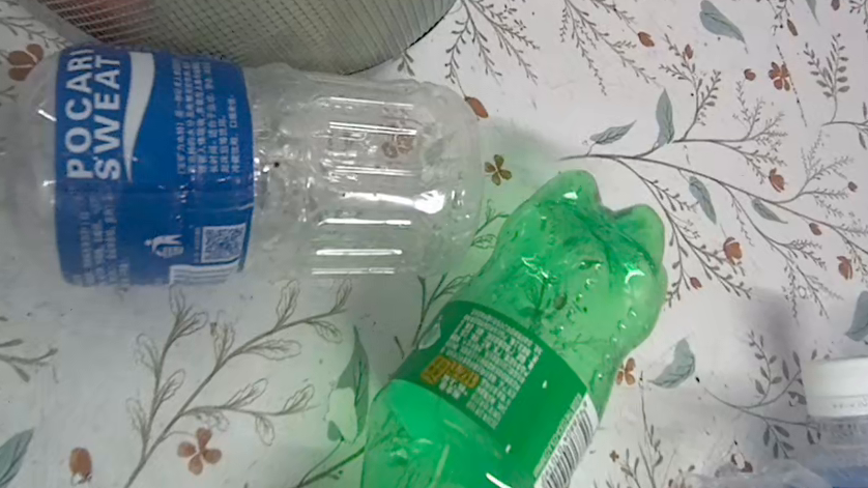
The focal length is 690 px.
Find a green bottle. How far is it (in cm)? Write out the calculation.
Pixel: (483, 421)
Endpoints: (393, 378), (568, 487)
Apparent span = sqrt((568 - 393)^2 + (487 - 378)^2) = 206 px
True span ≈ 5.8 cm
Distance = focal length * true span / apparent span = 690 * 5.8 / 206 = 19.4 cm
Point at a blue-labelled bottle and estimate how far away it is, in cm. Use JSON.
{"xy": [185, 171], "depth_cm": 17.4}
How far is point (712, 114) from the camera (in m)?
0.34
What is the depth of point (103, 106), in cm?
17.0
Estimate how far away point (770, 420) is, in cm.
30.3
